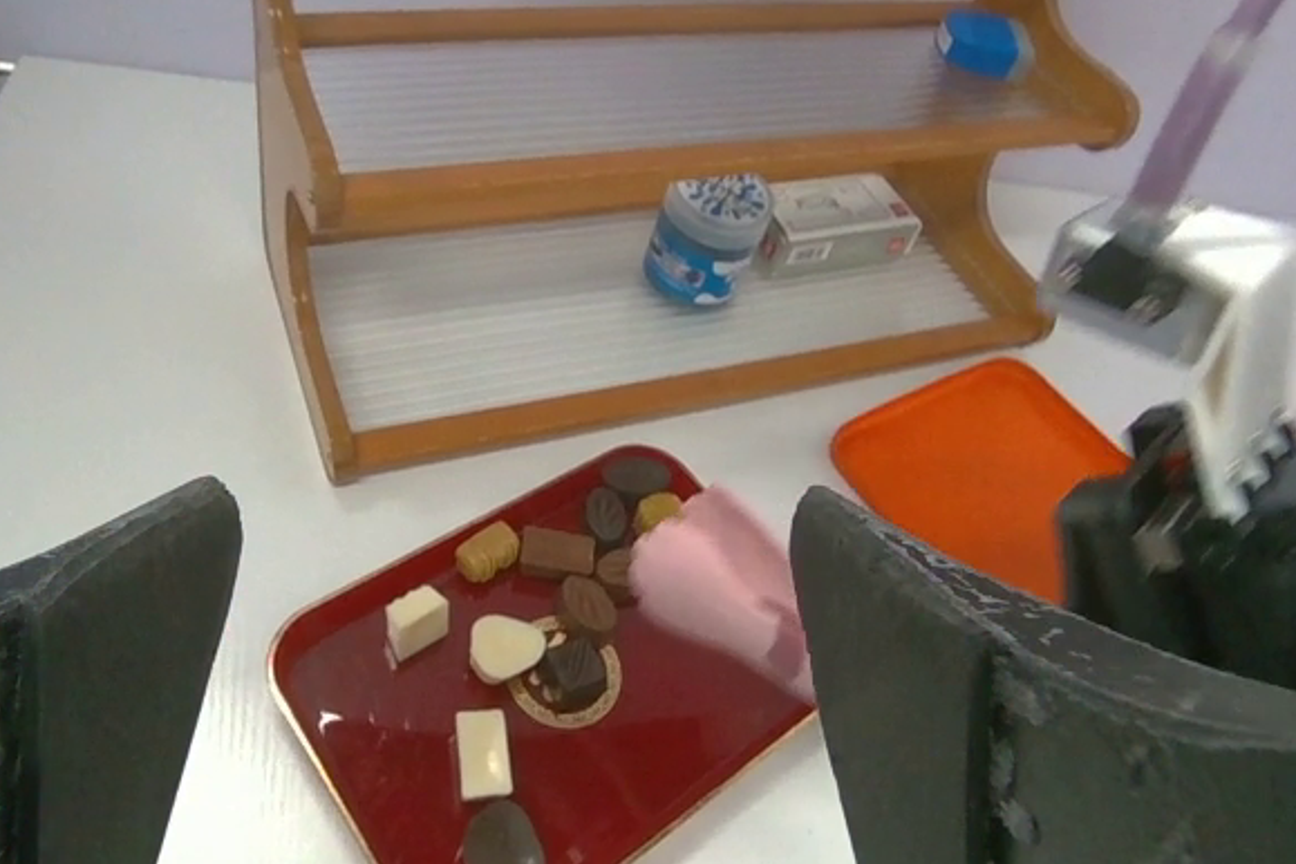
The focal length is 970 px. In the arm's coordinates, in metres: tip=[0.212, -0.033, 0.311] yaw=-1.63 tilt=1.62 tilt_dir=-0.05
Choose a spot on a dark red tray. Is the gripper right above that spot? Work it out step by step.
Dark red tray: at (614, 777)
Where the gripper would land: below the picture
Gap right in the picture ≈ 0.095 m
Gap up in the picture ≈ 0.070 m
Picture right, in the arm's axes = (cos(yaw), sin(yaw)) = (cos(-1.63), sin(-1.63)) = (-0.059, -0.998)
Picture up, in the arm's axes = (-sin(yaw), cos(yaw)) = (0.998, -0.059)
Move = gap right × picture right + gap up × picture up = 0.095 × (-0.059, -0.998) + 0.070 × (0.998, -0.059) = (0.064, -0.099) m
New position = tip + move = (0.212, -0.033) + (0.064, -0.099) = (0.276, -0.132) m
Length of the move = √(0.064² + (-0.099)²) = 0.118 m
Lined up (within 0.02 m)? 0.118 ≥ 0.02, so no
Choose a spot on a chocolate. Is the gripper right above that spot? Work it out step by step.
Chocolate: at (556, 553)
Where the gripper would land: below the picture
Gap right in the picture ≈ 0.065 m
Gap up in the picture ≈ 0.170 m
Picture right, in the arm's axes = (cos(yaw), sin(yaw)) = (cos(-1.63), sin(-1.63)) = (-0.059, -0.998)
Picture up, in the arm's axes = (-sin(yaw), cos(yaw)) = (0.998, -0.059)
Move = gap right × picture right + gap up × picture up = 0.065 × (-0.059, -0.998) + 0.170 × (0.998, -0.059) = (0.166, -0.075) m
New position = tip + move = (0.212, -0.033) + (0.166, -0.075) = (0.378, -0.108) m
Length of the move = √(0.166² + (-0.075)²) = 0.182 m
Lined up (within 0.02 m)? 0.182 ≥ 0.02, so no
